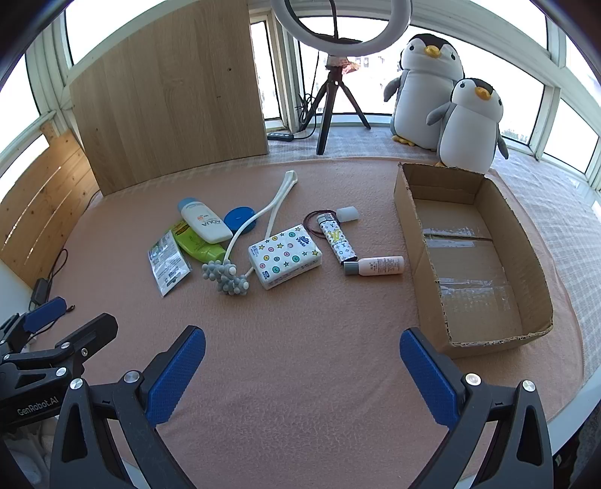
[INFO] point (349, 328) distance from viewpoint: 23 centimetres
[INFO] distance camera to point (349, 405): 18 centimetres
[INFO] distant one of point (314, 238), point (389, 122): point (389, 122)
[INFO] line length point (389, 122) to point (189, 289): 60 centimetres
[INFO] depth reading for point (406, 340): 10 centimetres
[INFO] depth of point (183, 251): 32 centimetres
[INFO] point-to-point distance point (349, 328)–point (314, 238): 13 centimetres
